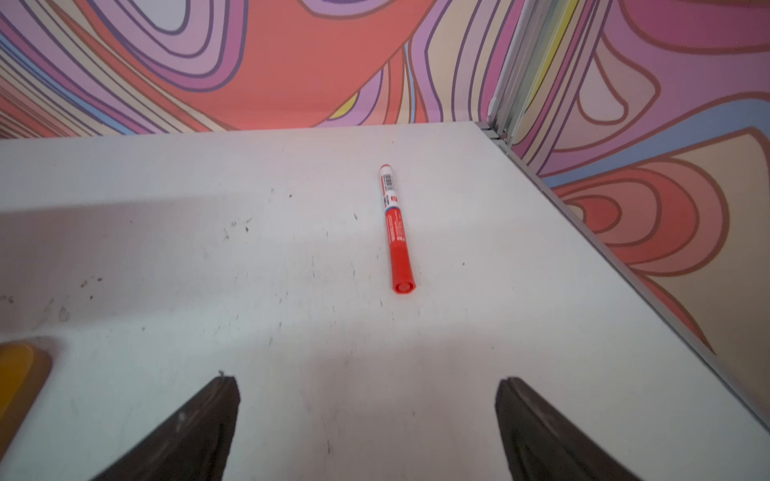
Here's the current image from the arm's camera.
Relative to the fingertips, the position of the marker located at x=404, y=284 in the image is higher.
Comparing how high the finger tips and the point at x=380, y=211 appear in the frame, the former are lower.
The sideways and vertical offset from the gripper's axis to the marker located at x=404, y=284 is 23mm to the right and 29mm down.
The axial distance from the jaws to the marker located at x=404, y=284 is 103mm.
